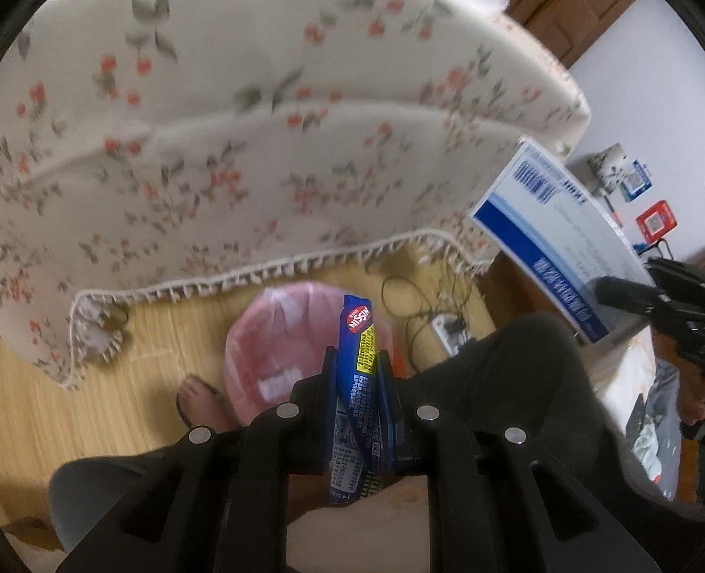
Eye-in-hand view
Query: the depth at the box at (553, 238) (m)? Roughly is fine.
Result: 0.13
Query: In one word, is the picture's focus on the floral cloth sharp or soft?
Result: Soft
Query: Roughly how far is the blue Nissin snack wrapper at (356, 358) from the pink bag at (275, 348) in the actual scene (m)? Roughly is fine.
Result: 0.53
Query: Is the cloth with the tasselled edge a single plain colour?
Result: No, it has a pattern of red flowers and dark leaves on a pale background.
Query: i need the depth for the power strip at (442, 321)
Measure in m. Roughly is fine.
Result: 0.88
Query: Work out which of the blue Nissin snack wrapper at (356, 358) and the pink bag at (275, 348) is closer to the camera.
Result: blue Nissin snack wrapper
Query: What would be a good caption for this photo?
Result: A gripper holds a blue Nissin wrapper above a pink-lined bin beside a floral tablecloth.
